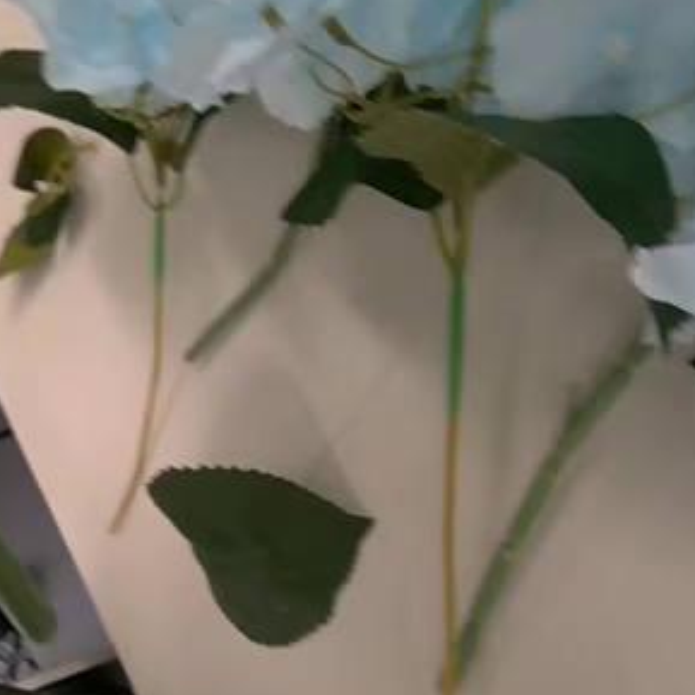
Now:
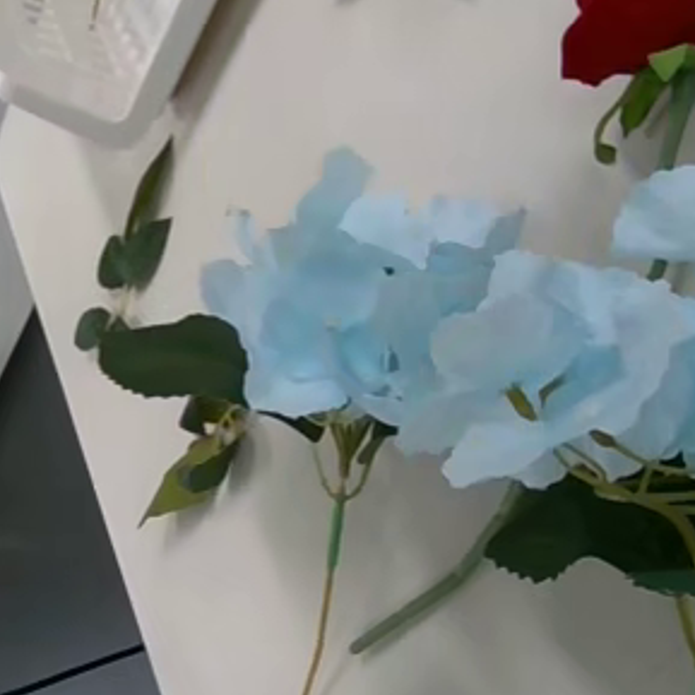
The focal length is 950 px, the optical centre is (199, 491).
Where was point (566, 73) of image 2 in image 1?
out of view
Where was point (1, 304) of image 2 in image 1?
out of view
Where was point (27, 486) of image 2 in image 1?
out of view
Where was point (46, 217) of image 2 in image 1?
out of view
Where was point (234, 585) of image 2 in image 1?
[79, 331]
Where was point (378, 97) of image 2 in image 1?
out of view
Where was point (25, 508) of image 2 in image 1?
out of view
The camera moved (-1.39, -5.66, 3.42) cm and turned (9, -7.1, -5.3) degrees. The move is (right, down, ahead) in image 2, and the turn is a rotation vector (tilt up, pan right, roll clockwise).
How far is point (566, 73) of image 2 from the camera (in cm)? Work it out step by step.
Match in image 1: out of view, so can't triangulate
Depth ~ 28.1 cm
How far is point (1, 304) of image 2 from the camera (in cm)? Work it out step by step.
Match in image 1: out of view, so can't triangulate
Depth ~ 300.5 cm
